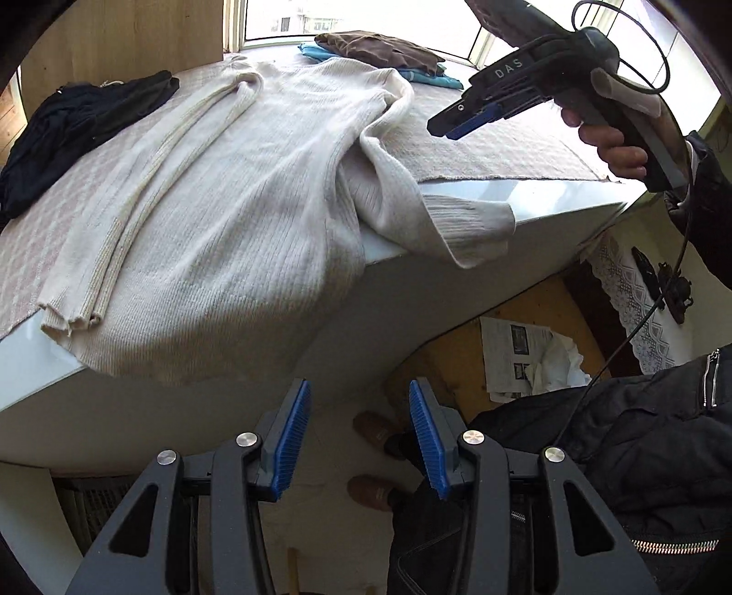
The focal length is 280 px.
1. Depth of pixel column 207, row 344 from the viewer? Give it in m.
around 0.147m
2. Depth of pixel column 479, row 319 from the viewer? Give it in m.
around 0.699m
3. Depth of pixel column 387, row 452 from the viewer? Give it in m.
around 0.825m
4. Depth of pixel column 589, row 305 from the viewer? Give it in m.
around 0.795m
